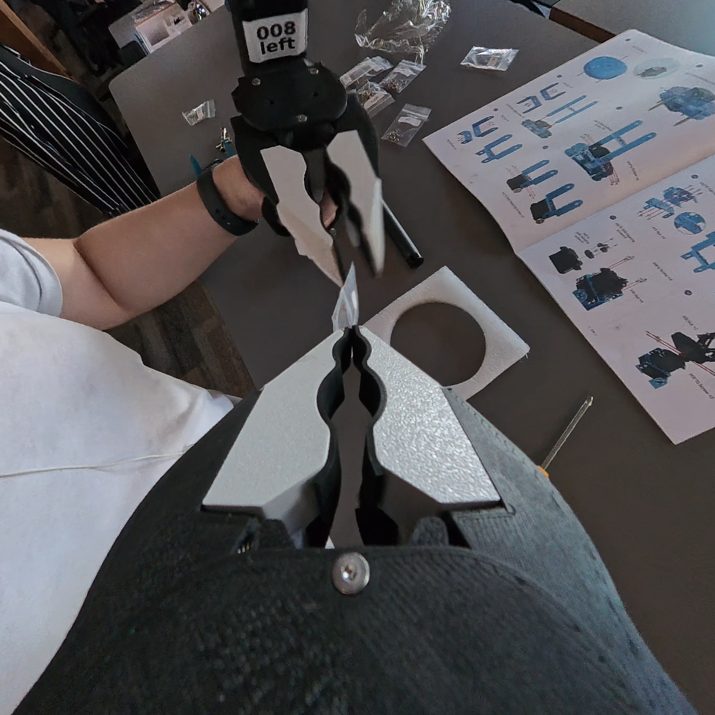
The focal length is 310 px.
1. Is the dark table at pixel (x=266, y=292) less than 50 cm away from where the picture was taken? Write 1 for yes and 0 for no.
1
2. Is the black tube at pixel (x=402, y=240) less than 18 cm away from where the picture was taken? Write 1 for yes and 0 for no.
0
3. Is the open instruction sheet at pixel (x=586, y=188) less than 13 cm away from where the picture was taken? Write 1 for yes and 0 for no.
0
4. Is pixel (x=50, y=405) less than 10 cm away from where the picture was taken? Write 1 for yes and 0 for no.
0
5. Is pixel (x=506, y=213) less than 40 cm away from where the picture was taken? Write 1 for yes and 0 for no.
1
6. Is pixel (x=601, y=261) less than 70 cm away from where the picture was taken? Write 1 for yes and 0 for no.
1
